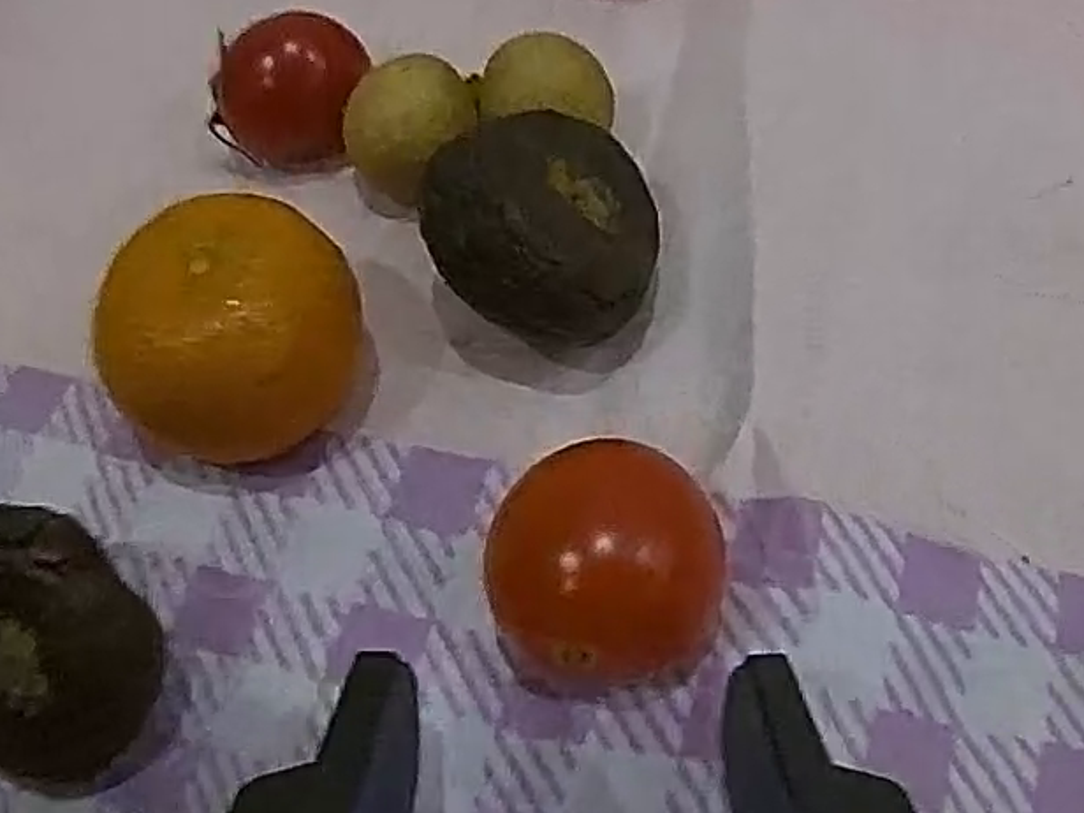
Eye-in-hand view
### Viewing this photo the right way up, on which side of the dark fruit at (41, 660) does the red tomato at (607, 565) appear: left or right?
right

### Drawing a vertical line through the dark fruit at (41, 660), how many of the red tomato at (607, 565) and the dark fruit at (41, 660) lie strictly to its left in the picture: none or one?
none

